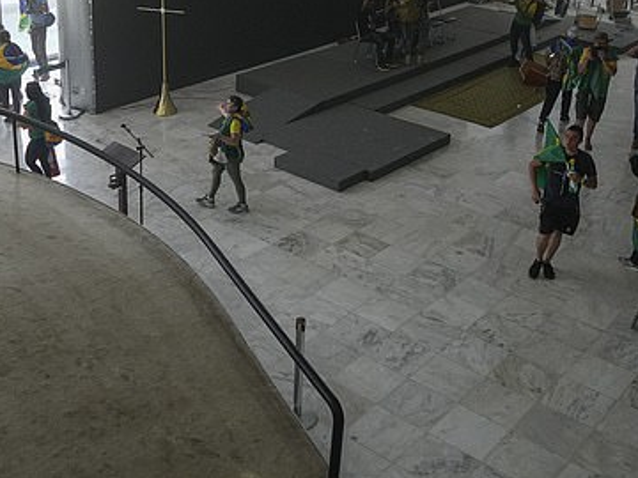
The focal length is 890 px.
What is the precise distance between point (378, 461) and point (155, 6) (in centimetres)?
841

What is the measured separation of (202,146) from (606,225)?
503cm

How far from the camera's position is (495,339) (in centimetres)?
758

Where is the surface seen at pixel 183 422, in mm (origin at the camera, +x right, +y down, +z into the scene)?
(-699, 925, 4599)

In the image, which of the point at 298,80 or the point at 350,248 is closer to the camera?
the point at 350,248

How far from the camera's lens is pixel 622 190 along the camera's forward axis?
10653 mm

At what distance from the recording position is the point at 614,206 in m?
10.2

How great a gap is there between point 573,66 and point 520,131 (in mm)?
1677

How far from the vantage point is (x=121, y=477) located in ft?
13.8

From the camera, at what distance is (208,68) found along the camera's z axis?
44.4ft

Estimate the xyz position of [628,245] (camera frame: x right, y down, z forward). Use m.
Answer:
(3.16, 0.04, 9.31)

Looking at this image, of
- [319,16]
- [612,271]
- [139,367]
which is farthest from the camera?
[319,16]

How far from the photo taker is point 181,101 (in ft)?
42.7

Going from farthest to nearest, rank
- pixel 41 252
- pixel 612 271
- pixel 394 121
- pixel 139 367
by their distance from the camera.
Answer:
pixel 394 121
pixel 612 271
pixel 41 252
pixel 139 367

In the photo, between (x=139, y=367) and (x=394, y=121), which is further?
(x=394, y=121)

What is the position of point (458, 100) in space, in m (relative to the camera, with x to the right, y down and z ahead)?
(2.15, -2.19, 13.79)

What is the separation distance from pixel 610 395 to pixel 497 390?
0.86m

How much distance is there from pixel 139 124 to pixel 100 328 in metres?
7.33

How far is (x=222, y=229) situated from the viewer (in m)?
9.23

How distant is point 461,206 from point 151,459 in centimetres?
636

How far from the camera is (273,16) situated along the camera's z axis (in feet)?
46.5

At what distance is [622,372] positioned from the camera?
7260 mm

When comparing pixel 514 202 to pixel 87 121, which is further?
pixel 87 121
